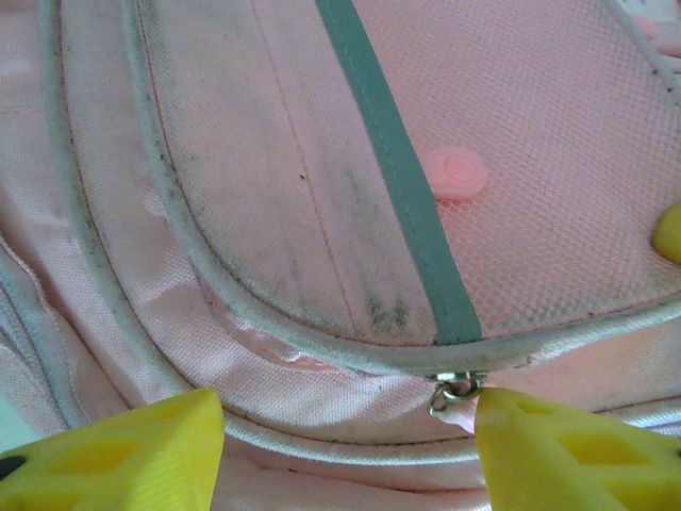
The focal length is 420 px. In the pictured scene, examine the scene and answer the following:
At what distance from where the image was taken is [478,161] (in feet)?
0.359

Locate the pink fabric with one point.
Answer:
(266,192)

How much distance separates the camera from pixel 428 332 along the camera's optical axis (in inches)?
3.40

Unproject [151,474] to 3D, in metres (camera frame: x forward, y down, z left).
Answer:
(0.063, 0.033, 0.029)

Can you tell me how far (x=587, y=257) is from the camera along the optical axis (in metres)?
0.101

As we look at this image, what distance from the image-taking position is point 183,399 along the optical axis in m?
0.085

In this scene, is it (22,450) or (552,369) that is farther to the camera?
(552,369)

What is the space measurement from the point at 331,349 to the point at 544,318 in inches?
1.87

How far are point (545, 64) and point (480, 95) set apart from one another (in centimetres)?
2.7

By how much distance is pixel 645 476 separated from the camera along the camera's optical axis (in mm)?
58

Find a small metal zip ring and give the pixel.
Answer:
(452,392)

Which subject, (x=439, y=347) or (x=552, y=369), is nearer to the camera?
(x=439, y=347)

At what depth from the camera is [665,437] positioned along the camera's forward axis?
0.221 ft

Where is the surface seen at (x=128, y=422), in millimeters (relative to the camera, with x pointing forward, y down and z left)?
(75, 30, 39)

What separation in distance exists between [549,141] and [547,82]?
0.073ft

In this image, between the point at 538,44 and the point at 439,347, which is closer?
the point at 439,347

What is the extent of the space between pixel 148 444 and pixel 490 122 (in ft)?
0.361

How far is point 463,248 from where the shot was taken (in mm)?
100

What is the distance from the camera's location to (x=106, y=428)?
0.073 metres
